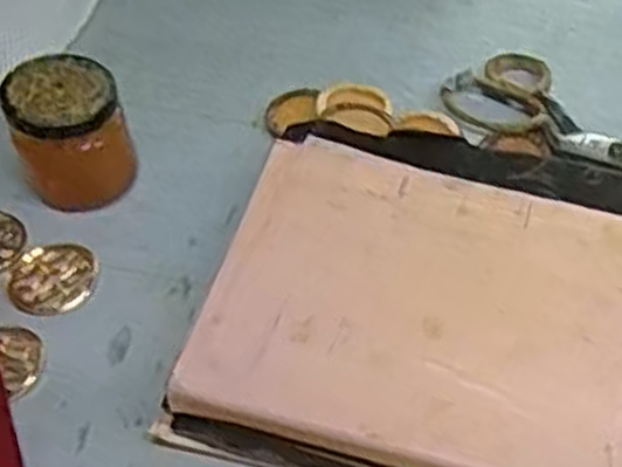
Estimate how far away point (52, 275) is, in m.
0.481
